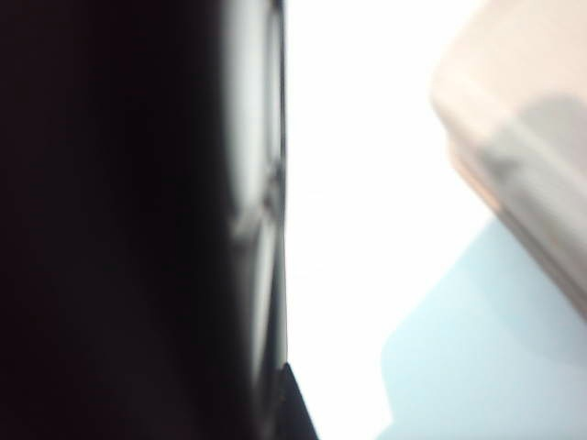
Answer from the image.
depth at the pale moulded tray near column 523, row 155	5.5 in
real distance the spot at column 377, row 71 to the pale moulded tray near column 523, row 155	7.1 in
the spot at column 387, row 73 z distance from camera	11.3 in
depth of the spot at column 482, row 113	6.2 in
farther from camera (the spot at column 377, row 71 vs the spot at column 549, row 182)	the spot at column 377, row 71
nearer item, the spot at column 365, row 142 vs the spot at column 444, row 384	the spot at column 444, row 384
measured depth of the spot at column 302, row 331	10.8 in
